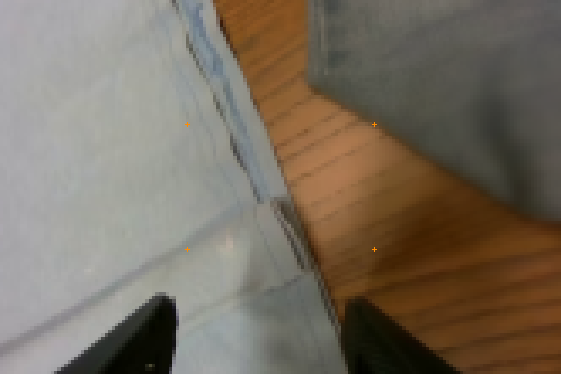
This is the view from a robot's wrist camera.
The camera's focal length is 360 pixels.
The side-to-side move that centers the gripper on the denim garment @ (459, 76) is 2.7 inches to the right.
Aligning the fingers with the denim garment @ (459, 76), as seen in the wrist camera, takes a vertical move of 2.1 inches up.
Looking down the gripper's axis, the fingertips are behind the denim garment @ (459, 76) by 2.1 inches.
